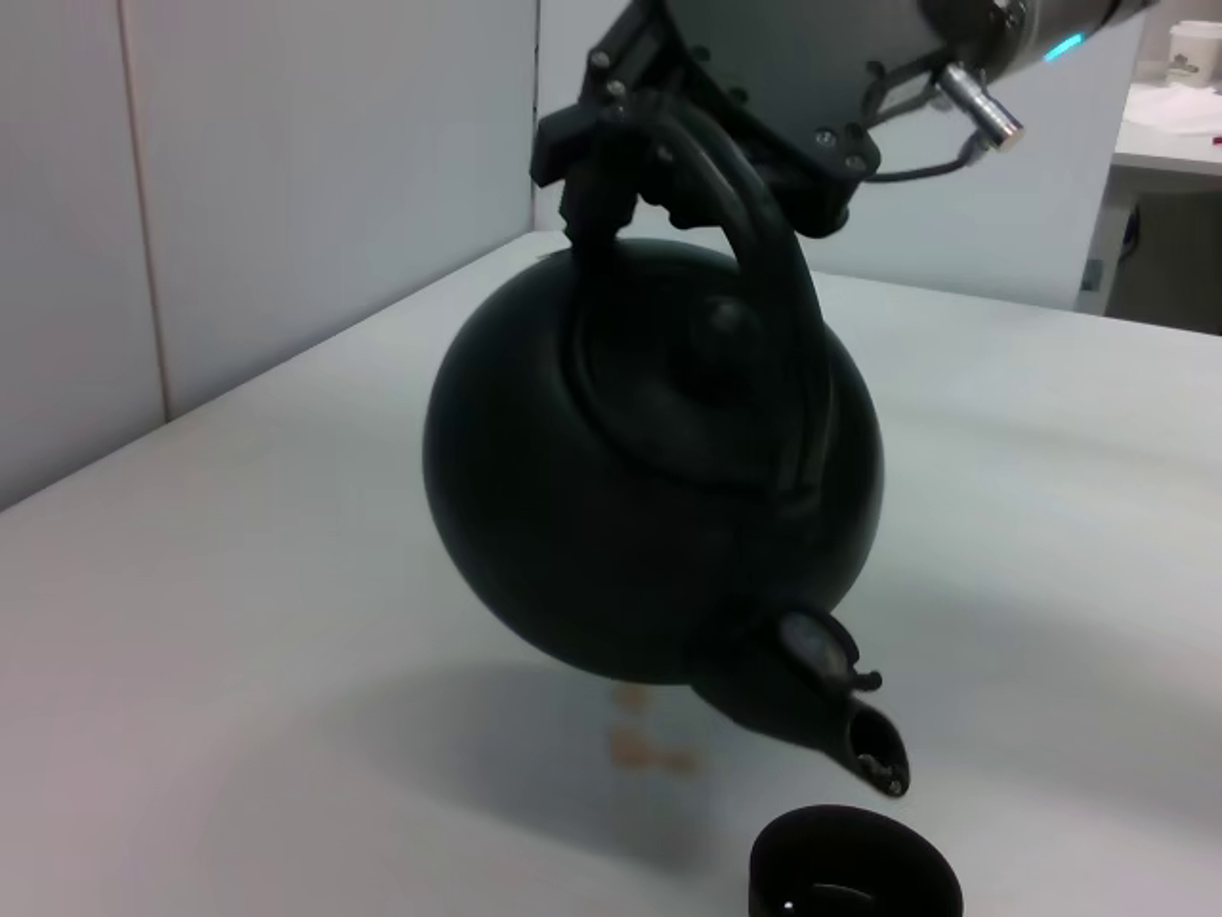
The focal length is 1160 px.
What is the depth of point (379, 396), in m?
0.60
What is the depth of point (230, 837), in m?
0.33
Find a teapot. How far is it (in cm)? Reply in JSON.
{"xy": [631, 497], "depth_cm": 26.9}
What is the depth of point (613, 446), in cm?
27.0
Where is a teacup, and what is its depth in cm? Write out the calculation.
Location: (854, 885)
Endpoints: (749, 860), (946, 860)
Apparent size = 946 − 749 = 197 px
Real size ≈ 5.0 cm
Distance from the camera = focal length × real size ÷ apparent size = 1160 × 5.0 ÷ 197 = 29.4 cm
